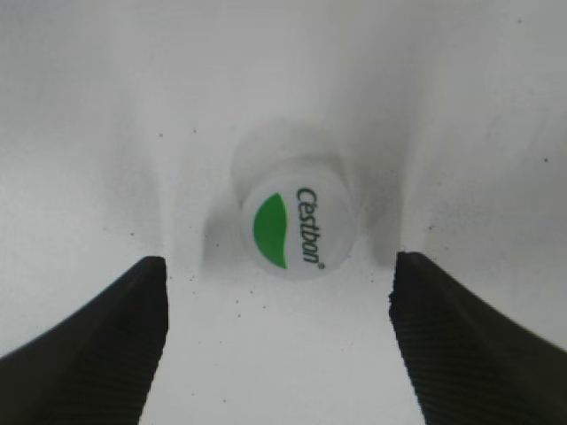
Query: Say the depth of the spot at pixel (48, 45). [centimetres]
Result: 10.8
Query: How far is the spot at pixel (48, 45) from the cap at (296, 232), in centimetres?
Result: 7.7
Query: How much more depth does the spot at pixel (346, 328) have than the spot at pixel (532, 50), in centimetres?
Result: 2.9
